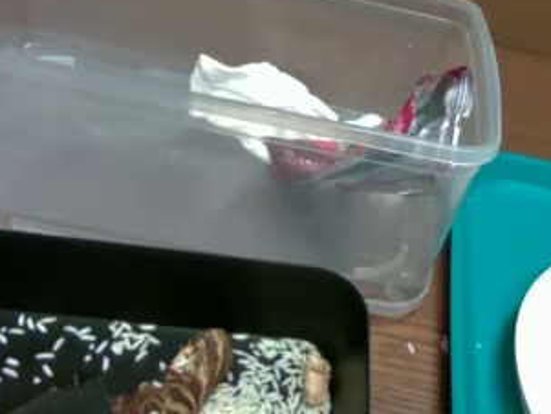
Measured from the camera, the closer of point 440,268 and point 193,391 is point 193,391.
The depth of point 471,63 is 31.9 centimeters.
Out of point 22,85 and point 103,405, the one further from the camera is point 22,85.
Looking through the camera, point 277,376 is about 26.9 centimeters away.
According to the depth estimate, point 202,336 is 26.5 centimeters from the camera.
